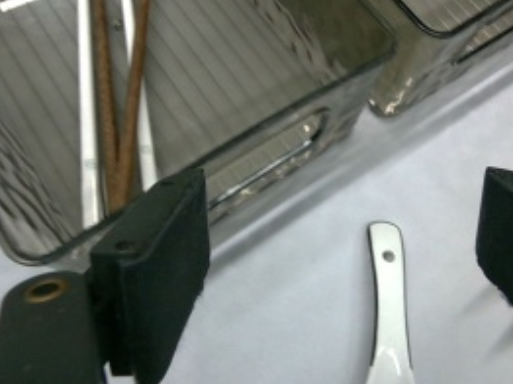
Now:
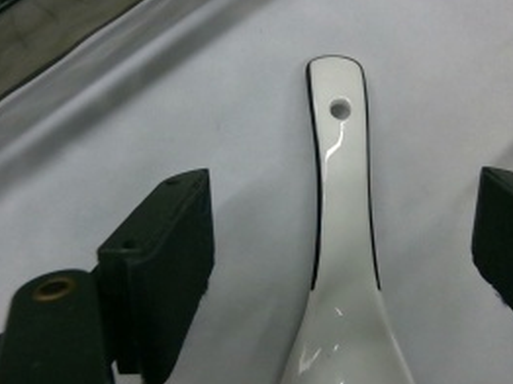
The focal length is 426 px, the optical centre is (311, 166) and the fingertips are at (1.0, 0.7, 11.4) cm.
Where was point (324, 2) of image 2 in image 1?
[376, 188]
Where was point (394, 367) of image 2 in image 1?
out of view
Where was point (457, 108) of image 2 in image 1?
[457, 257]
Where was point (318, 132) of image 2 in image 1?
[375, 268]
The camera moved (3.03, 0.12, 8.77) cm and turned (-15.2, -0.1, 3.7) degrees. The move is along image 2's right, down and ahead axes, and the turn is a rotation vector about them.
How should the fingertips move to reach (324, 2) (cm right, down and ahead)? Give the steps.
Same point in image 1: (376, 188)
Lens distortion: small
With the camera's turn undone = (376, 188) rotated by (15.2, 0.1, -3.7) degrees = (376, 69)
Shift in y = 69 - 2 = 67 px
Pixels from centre = 69 - 166 = -97 px
Depth = (focal length × move down - pixels from centre × move ahead) / shift = (426 × 0.12 - (-97) × 8.77) / 67 = (51.12 - (-850.69)) / 67 = 901.81 / 67 = 13.5 cm
Right of the camera = (x - centre x) × depth / focal length = (324 - 311) × 13.5 / 426 = 0.4 cm
Down from the camera = (y - centre y) × depth / focal length = (2 - 166) × 13.5 / 426 = -5.2 cm
From the fingertips = (right, down, depth) - fingertips = (0.4, -5.2, 13.5) - (1.0, 0.7, 11.4) = (-0.6, -5.9, 2.1) cm
Between the fingers? no
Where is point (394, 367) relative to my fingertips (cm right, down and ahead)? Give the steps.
Same point in image 1: out of view, so can't triangulate
Depth by eye ≈ 12.0 cm
Right of the camera = (x - centre x) × depth / focal length = (394 - 311) × 12.0 / 426 = 2.3 cm
Down from the camera = (y - centre y) × depth / focal length = (367 - 166) × 12.0 / 426 = 5.7 cm
From the fingertips = (right, down, depth) - fingertips = (2.3, 5.7, 12.0) - (1.0, 0.7, 11.4) = (1.3, 5.0, 0.6) cm
Between the fingers? no
